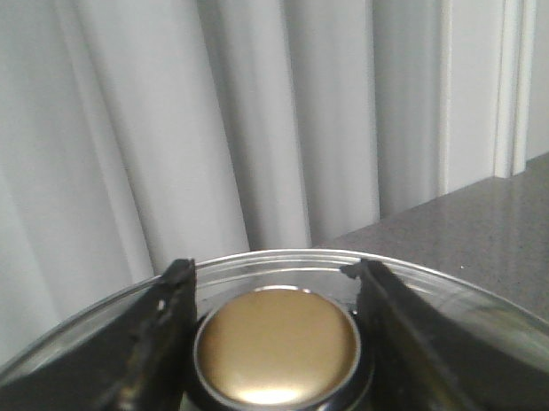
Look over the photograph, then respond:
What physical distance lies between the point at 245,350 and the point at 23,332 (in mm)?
502

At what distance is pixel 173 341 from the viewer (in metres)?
0.084

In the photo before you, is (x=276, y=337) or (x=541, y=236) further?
(x=541, y=236)

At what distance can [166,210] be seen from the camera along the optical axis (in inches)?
21.02

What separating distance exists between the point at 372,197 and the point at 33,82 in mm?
470

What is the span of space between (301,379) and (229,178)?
1.603 feet

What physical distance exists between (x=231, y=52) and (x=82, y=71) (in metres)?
0.173

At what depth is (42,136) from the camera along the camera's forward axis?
1.414 ft

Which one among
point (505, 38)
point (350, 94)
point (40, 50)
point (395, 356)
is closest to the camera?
point (395, 356)

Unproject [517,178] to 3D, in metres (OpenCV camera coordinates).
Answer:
(0.427, -0.048, 0.771)

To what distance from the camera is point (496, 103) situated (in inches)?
28.49

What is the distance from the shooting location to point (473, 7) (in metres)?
0.638

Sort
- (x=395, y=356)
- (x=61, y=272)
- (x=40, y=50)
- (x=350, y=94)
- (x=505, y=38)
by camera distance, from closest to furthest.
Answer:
(x=395, y=356)
(x=40, y=50)
(x=61, y=272)
(x=350, y=94)
(x=505, y=38)

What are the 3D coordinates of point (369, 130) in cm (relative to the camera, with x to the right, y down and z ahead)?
(13.9, -10.9, 63.4)

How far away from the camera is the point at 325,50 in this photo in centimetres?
57.7

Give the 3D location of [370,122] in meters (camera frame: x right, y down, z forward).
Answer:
(0.139, -0.121, 0.631)

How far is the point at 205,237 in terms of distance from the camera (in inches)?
21.99

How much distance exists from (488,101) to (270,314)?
74.5cm

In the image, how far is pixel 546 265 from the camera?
1.710 ft

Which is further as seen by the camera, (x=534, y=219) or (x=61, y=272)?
(x=534, y=219)

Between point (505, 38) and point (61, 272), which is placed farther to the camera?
point (505, 38)

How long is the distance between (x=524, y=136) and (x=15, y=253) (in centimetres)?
77.0

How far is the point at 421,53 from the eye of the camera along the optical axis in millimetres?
647
